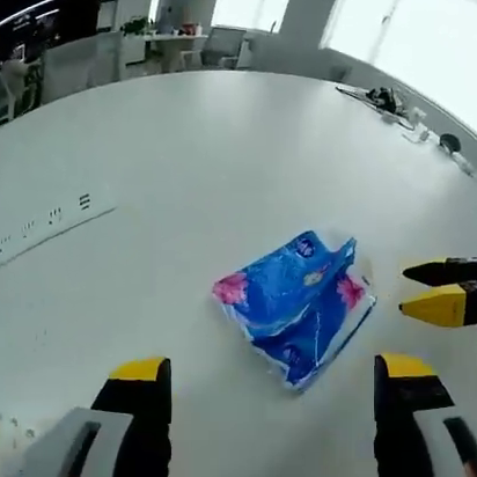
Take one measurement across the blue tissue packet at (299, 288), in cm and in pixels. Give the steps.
True size ≈ 11.0 cm
Edges: (272, 252), (344, 347)
Size in the image = √((344 − 272)² + (347 − 252)²) = 119 px
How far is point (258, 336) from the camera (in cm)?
15.7
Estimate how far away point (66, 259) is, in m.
0.175
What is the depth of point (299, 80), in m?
0.831
